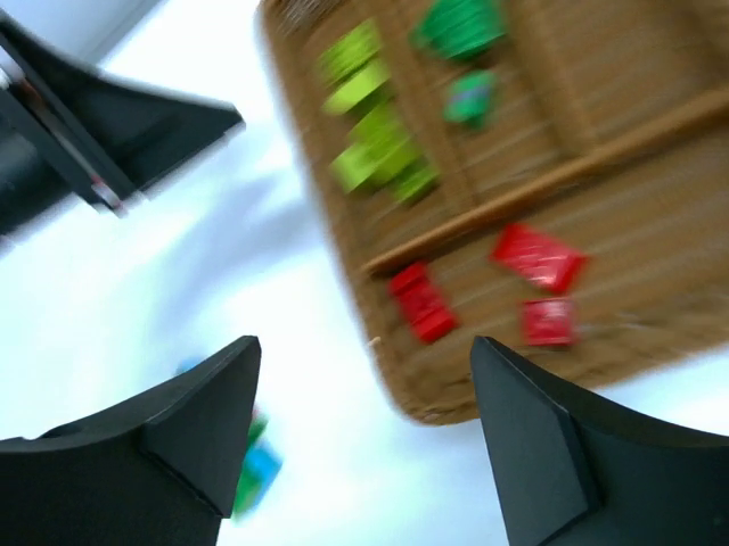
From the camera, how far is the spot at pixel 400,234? 38.1 centimetres.
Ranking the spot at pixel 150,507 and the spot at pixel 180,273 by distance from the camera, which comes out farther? The spot at pixel 180,273.
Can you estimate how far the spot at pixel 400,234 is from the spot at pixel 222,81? 27.7 centimetres.
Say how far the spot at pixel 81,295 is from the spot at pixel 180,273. 18.3 centimetres.
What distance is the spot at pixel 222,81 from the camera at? 48.3 centimetres.
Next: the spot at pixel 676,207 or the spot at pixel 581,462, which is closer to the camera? The spot at pixel 581,462.
